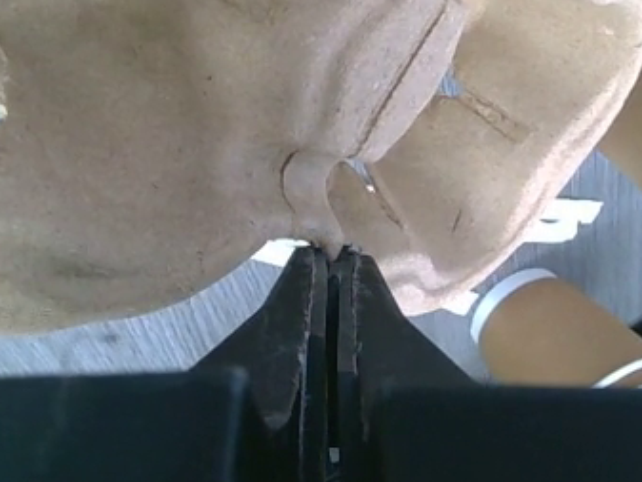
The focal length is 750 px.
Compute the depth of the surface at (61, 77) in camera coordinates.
11.3 centimetres
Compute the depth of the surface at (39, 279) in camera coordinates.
10.9 centimetres
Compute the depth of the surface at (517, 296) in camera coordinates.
40.6 centimetres
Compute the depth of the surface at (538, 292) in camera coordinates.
40.2 centimetres
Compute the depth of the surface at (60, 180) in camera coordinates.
11.0 centimetres
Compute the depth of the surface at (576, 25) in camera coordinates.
13.3 centimetres
